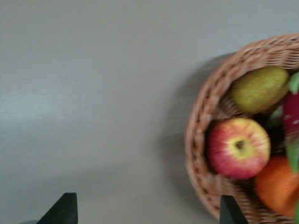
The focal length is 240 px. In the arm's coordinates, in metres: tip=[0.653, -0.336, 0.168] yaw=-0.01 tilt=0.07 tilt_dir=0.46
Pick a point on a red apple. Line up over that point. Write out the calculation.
Red apple: at (238, 148)
Spot straight below the gripper: (149, 155)
Error right in the image ≈ 0.099 m
Error up in the image ≈ 0.020 m
Image right, in the arm's axes = (cos(yaw), sin(yaw)) = (cos(-0.01), sin(-0.01)) = (1.000, -0.010)
Image up, in the arm's axes = (-sin(yaw), cos(yaw)) = (0.010, 1.000)
Move = error right * image right + error up * image up = 0.099 * (1.000, -0.010) + 0.020 * (0.010, 1.000) = (0.099, 0.019) m
Goal = tip + move = (0.653, -0.336) + (0.099, 0.019) = (0.752, -0.317) m
Length of the move = sqrt(0.099^2 + 0.019^2) = 0.101 m
Lined up to begin with (within 0.02 m)? 0.101 >= 0.02, so no
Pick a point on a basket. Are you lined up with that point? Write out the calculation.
Basket: at (200, 120)
Spot straight below the gripper: (149, 155)
Error right in the image ≈ 0.056 m
Error up in the image ≈ 0.052 m
Image right, in the arm's axes = (cos(yaw), sin(yaw)) = (cos(-0.01), sin(-0.01)) = (1.000, -0.010)
Image up, in the arm's axes = (-sin(yaw), cos(yaw)) = (0.010, 1.000)
Move = error right * image right + error up * image up = 0.056 * (1.000, -0.010) + 0.052 * (0.010, 1.000) = (0.057, 0.051) m
Goal = tip + move = (0.653, -0.336) + (0.057, 0.051) = (0.710, -0.285) m
Length of the move = sqrt(0.057^2 + 0.051^2) = 0.076 m
Lined up (within 0.02 m)? 0.076 >= 0.02, so no
